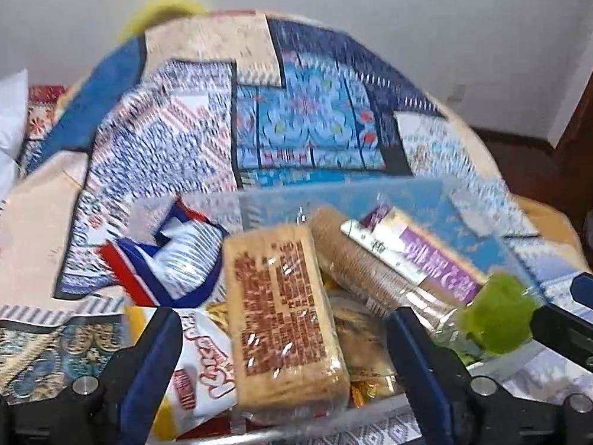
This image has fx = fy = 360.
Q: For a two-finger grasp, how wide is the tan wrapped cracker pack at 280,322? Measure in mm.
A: About 39 millimeters.
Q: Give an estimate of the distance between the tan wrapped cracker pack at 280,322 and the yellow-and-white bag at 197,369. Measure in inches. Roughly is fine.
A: Approximately 2 inches.
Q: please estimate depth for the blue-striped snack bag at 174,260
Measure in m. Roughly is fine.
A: 0.18 meters or so.
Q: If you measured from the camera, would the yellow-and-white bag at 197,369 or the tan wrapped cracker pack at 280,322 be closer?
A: Should be the tan wrapped cracker pack.
